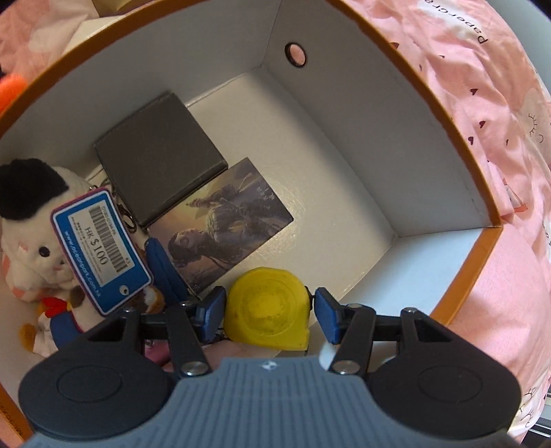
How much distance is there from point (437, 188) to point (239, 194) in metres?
0.15

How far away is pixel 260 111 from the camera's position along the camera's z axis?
20.9cm

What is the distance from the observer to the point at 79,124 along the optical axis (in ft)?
0.40

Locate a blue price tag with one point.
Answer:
(100, 252)

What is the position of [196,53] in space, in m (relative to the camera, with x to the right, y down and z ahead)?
(-0.054, -0.125, 0.144)

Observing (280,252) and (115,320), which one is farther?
(280,252)

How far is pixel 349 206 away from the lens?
0.22 metres

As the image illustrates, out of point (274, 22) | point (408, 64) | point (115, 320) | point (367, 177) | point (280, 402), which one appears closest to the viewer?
point (280, 402)

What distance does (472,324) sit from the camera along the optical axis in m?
0.15

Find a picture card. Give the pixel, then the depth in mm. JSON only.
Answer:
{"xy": [227, 214], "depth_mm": 184}

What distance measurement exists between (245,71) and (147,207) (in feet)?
0.51

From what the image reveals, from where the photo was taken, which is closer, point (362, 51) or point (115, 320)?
point (115, 320)

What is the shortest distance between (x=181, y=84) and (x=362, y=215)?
18.8 centimetres

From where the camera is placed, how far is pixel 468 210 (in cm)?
13.8

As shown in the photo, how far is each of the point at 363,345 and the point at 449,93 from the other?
0.34 m

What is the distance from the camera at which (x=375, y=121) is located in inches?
6.52

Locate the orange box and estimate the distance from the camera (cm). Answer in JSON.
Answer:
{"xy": [482, 252], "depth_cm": 10.6}

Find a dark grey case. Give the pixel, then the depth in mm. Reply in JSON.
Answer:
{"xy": [158, 155], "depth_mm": 157}

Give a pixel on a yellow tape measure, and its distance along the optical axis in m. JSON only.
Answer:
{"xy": [267, 310], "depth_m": 0.125}

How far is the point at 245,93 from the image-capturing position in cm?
20.7

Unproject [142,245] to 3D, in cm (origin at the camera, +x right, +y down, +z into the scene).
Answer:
(-9.3, 1.0, 16.6)

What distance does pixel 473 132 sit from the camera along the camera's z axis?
235mm

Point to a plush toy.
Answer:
(31, 234)
